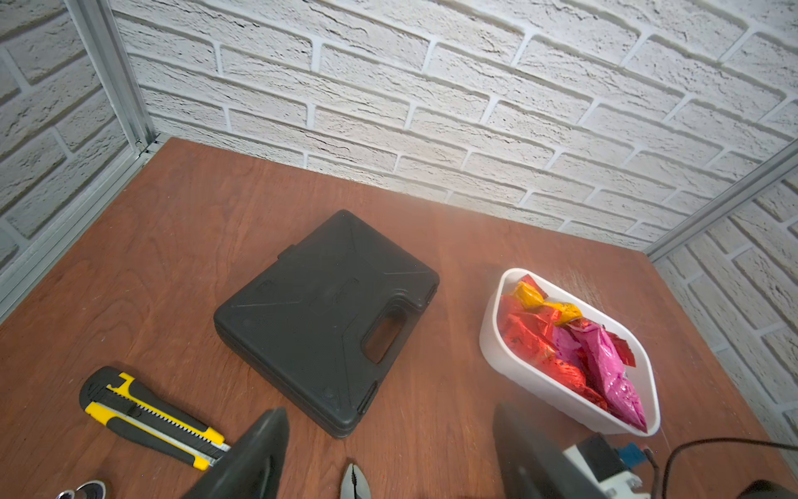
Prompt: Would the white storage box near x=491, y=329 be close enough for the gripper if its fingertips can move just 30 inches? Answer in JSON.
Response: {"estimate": true}

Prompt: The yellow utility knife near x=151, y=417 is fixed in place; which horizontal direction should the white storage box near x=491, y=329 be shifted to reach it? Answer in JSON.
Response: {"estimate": "left"}

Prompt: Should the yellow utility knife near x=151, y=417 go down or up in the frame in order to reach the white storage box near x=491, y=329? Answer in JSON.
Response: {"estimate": "up"}

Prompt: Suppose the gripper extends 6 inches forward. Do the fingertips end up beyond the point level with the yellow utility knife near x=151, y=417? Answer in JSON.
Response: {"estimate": true}

